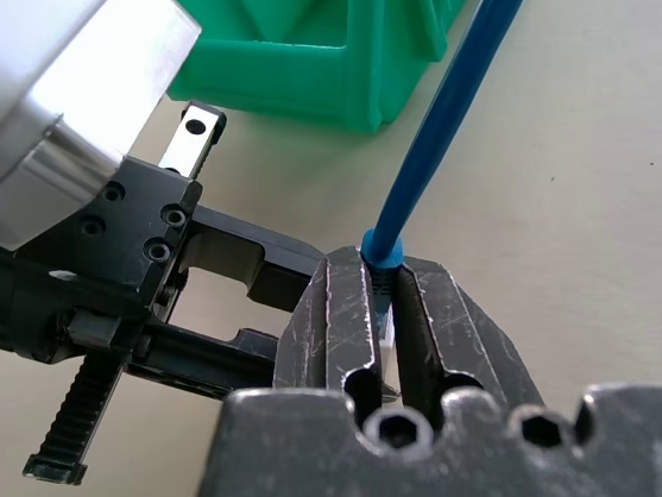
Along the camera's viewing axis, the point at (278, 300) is 5.3 in out.
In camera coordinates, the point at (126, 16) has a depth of 2.7 in.
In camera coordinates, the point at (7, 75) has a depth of 2.4 in.
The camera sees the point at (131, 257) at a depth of 3.9 in.
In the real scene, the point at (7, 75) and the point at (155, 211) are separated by 1.8 in, point to point.
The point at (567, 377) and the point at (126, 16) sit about 4.9 in from each other.
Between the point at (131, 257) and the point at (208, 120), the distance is 2.2 in.
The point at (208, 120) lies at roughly 5.4 in from the camera.
